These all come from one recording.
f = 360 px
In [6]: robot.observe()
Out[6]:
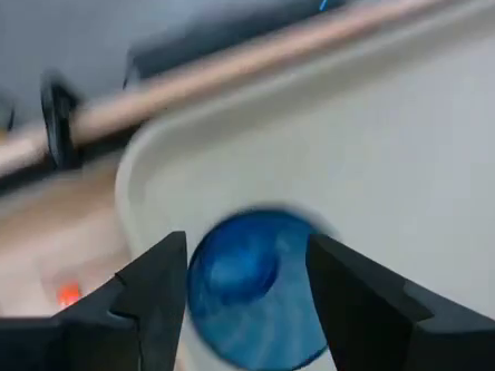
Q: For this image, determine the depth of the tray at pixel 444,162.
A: 346 millimeters
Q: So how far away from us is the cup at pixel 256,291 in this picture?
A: 305 millimeters
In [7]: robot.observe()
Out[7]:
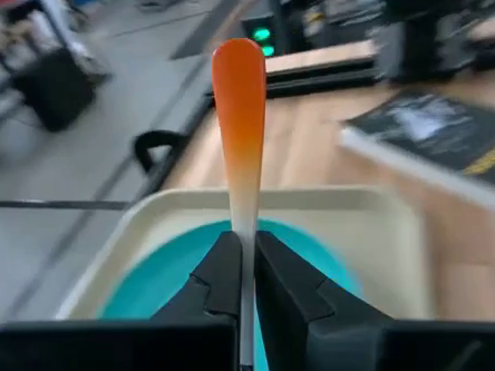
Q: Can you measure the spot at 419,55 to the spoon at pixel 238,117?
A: 546 millimeters
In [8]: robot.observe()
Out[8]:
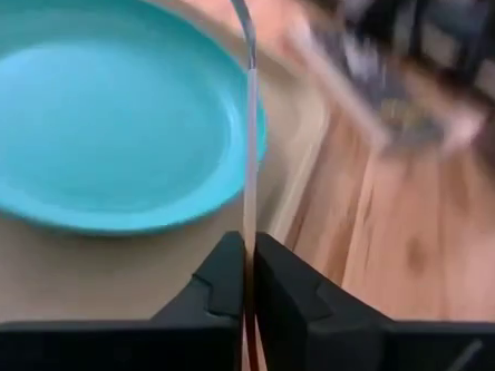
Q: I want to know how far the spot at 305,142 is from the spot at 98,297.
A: 226 millimeters
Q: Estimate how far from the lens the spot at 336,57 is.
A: 465 millimeters
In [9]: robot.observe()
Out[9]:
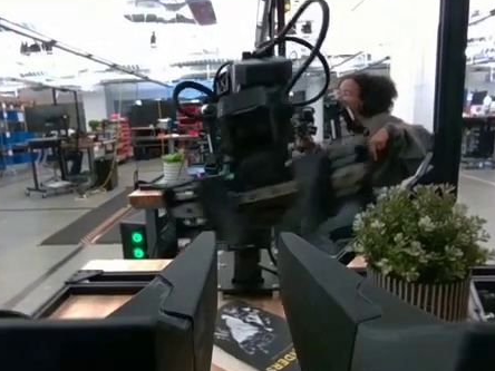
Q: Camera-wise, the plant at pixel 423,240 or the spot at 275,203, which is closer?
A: the spot at 275,203
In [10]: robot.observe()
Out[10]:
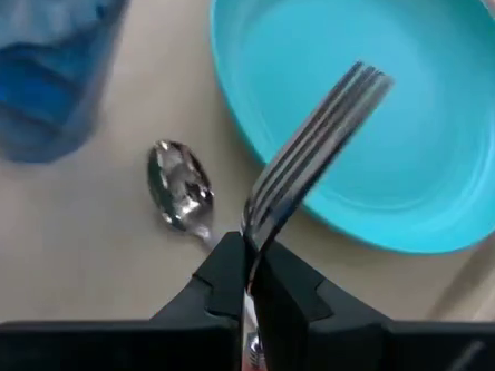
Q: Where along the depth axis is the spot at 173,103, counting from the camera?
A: 222 millimeters
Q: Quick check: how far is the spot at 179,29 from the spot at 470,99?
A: 241 millimeters
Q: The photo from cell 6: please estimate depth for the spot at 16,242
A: 278 millimeters
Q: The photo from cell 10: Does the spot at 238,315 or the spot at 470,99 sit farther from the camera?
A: the spot at 470,99
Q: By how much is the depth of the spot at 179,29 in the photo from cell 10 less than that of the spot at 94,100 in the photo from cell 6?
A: 78 millimeters
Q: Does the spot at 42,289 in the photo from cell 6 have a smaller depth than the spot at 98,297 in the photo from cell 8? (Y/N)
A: N
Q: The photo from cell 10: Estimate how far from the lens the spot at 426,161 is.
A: 275 millimeters
